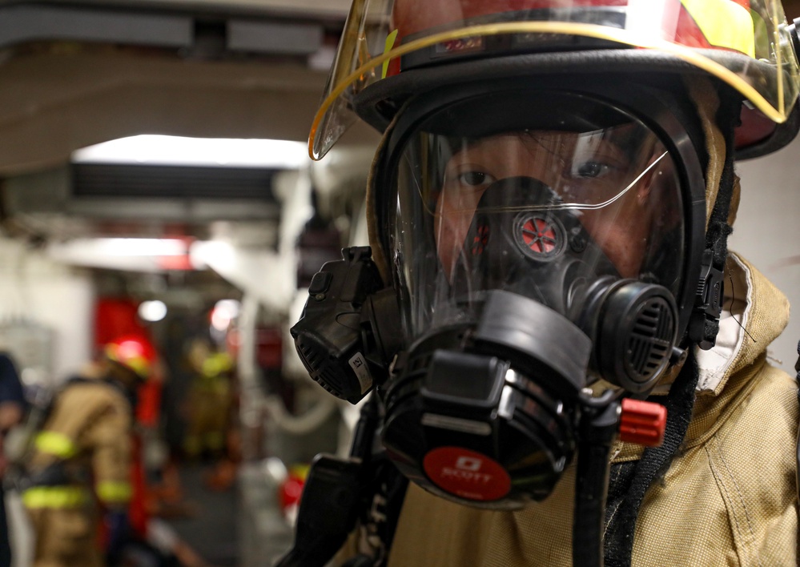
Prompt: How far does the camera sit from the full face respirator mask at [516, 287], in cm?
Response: 64.7

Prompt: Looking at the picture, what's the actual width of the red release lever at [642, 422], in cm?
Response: 2.8

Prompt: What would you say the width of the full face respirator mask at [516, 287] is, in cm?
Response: 21.1

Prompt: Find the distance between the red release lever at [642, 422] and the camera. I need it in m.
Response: 0.607

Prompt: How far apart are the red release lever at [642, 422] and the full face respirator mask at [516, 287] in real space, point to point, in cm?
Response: 10.8

